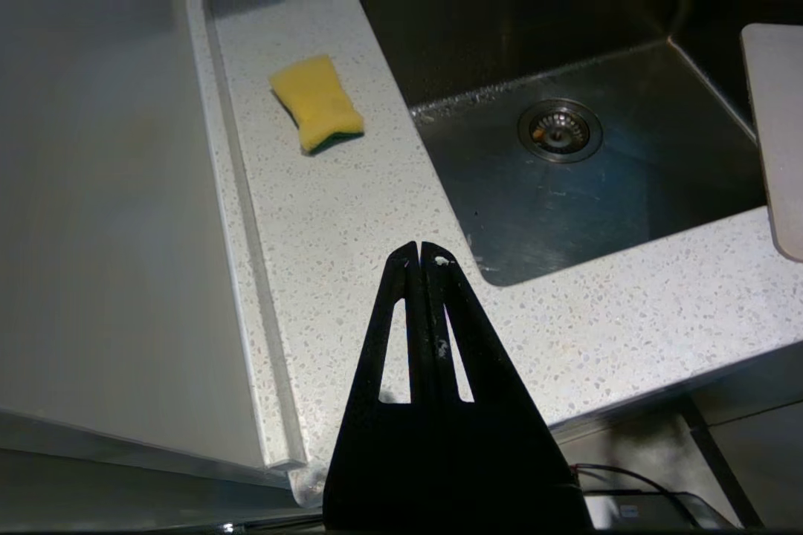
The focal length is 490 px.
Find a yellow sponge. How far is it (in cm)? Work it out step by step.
Position in the image: (306, 84)
Endpoints: (293, 116), (343, 90)
Size in pixels = √((343 - 293)² + (116 - 90)²) = 56 px
Actual size ≈ 4.7 cm
Distance = focal length × actual size / size in pixels = 490 × 4.7 / 56 = 41.1 cm
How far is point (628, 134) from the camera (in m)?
0.67
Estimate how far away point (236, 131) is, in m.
0.42
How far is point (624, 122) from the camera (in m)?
0.68
